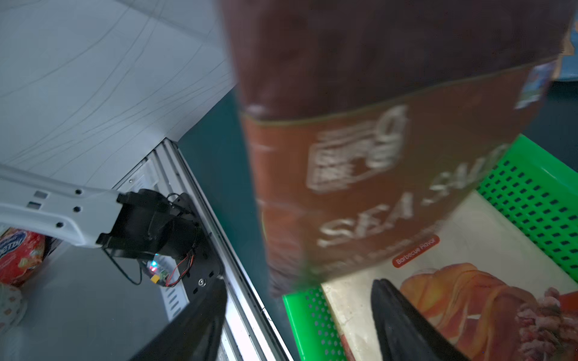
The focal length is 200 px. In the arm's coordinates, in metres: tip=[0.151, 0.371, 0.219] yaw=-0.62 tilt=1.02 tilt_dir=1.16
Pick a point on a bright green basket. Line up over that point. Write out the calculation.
Bright green basket: at (530, 184)
Spot straight below the gripper: (337, 296)
Gap right in the picture ≈ 0.188 m
Gap up in the picture ≈ 0.085 m
Picture right, in the arm's axes = (cos(yaw), sin(yaw)) = (cos(-0.62), sin(-0.62)) = (0.814, -0.581)
Picture up, in the arm's axes = (-sin(yaw), cos(yaw)) = (0.581, 0.814)
Move = gap right × picture right + gap up × picture up = 0.188 × (0.814, -0.581) + 0.085 × (0.581, 0.814) = (0.202, -0.040) m
Target = tip + move = (0.151, 0.371) + (0.202, -0.040) = (0.353, 0.331) m
Length of the move = √(0.202² + (-0.040)²) = 0.206 m
Lined up before the move (within 0.02 m)? 0.206 ≥ 0.02, so no
